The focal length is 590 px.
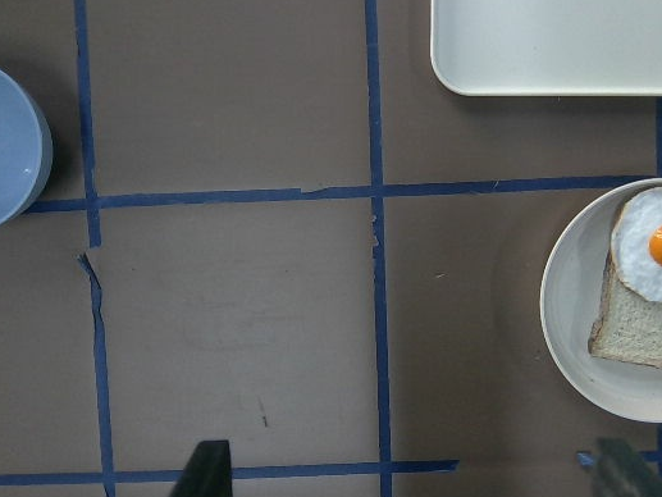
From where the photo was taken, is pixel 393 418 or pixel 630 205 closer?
pixel 630 205

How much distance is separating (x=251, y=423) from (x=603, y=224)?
343 millimetres

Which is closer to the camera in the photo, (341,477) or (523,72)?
(523,72)

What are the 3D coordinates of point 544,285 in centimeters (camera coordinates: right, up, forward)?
(17.1, -2.9, 46.7)

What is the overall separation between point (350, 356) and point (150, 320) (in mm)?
173

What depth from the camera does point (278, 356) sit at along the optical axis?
51.1cm

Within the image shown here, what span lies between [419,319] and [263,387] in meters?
0.146

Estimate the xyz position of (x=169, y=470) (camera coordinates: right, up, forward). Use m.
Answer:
(-0.139, -0.193, 0.525)

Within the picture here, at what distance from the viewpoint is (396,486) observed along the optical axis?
20.27 inches

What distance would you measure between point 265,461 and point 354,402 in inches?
3.64

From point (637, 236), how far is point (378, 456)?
28.3 cm

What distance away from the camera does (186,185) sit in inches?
19.82

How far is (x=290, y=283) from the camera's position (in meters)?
0.505

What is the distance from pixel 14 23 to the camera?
50.0 centimetres

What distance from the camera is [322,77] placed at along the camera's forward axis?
490mm

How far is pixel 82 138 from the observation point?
1.657ft

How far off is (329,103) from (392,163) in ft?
0.237

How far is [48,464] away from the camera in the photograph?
0.530m

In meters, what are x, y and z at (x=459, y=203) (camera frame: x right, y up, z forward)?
(0.108, 0.038, 0.492)

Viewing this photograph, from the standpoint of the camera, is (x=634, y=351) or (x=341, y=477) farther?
(x=341, y=477)

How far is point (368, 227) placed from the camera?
49.8 centimetres
